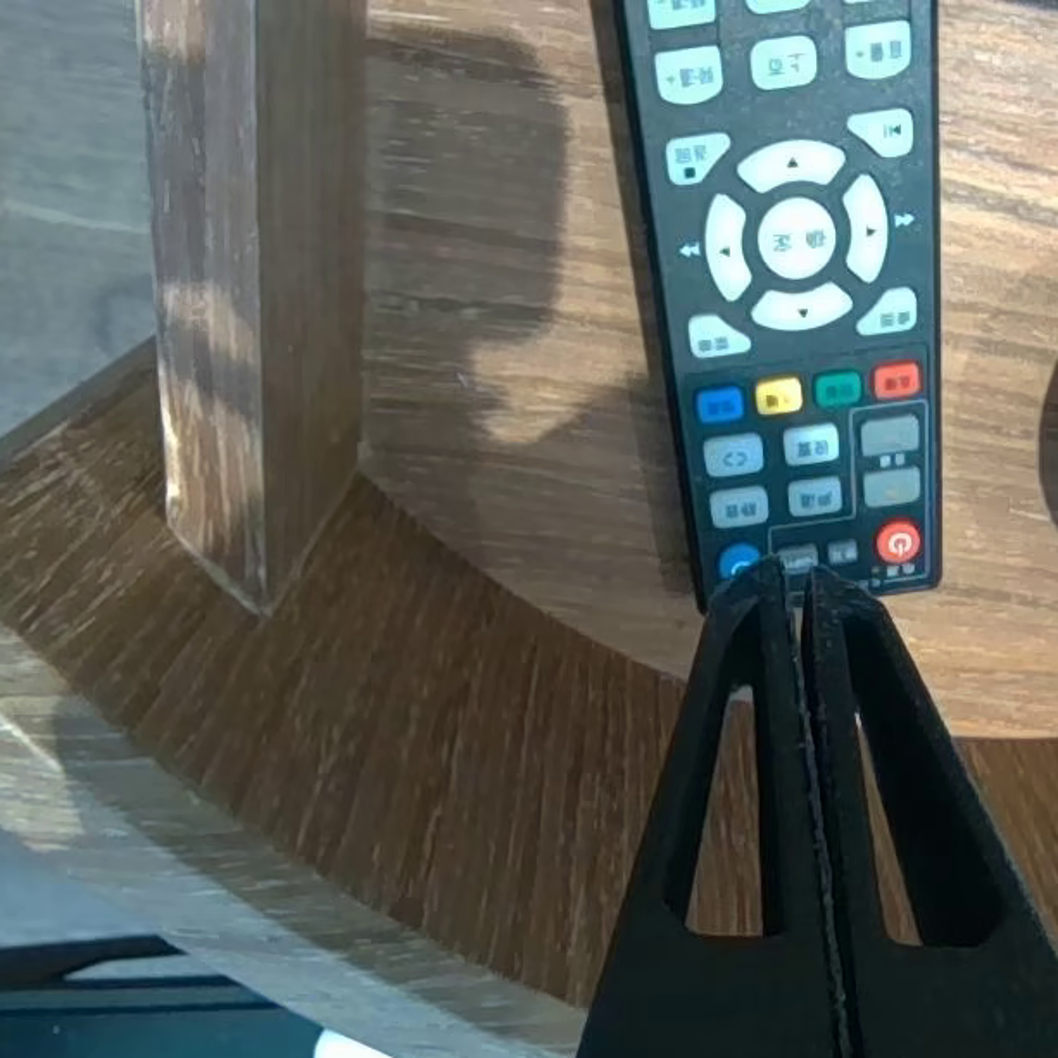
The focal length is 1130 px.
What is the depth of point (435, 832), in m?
0.159
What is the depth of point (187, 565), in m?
0.153
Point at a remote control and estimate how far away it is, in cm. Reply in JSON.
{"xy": [782, 88], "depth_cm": 17.1}
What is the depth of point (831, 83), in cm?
17.2
